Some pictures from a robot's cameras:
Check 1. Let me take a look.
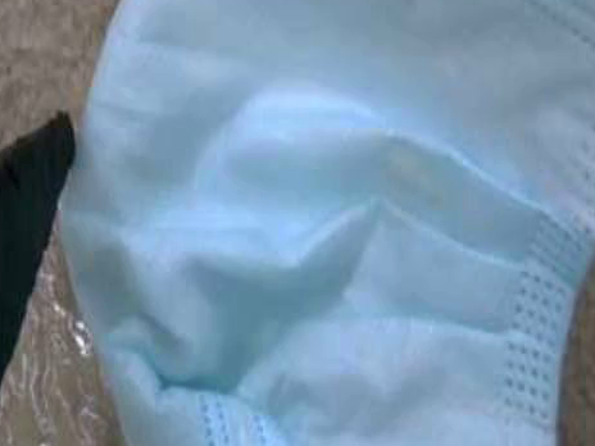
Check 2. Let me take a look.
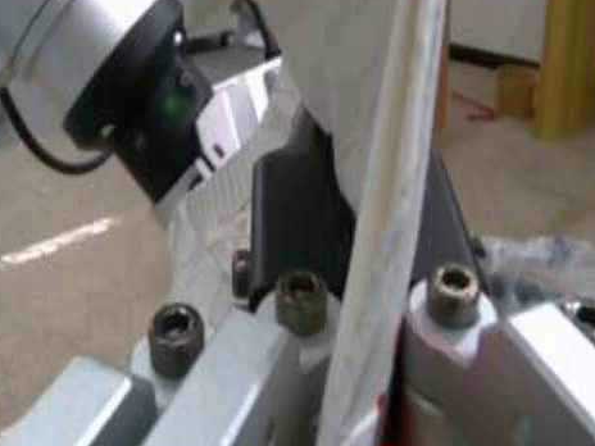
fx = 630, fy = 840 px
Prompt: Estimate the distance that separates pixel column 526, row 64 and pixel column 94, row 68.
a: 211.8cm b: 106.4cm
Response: a: 211.8cm

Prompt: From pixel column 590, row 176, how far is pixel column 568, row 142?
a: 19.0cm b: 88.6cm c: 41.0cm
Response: a: 19.0cm

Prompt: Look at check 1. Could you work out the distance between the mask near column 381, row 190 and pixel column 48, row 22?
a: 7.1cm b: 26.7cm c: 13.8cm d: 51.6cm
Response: a: 7.1cm

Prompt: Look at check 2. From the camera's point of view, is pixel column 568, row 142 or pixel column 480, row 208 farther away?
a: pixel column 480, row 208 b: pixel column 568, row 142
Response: b: pixel column 568, row 142

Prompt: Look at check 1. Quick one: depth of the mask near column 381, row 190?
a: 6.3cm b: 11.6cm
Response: b: 11.6cm

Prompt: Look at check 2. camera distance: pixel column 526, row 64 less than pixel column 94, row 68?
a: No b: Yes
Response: a: No

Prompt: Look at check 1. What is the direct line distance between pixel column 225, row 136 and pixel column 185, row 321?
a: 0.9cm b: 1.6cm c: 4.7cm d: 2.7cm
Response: d: 2.7cm

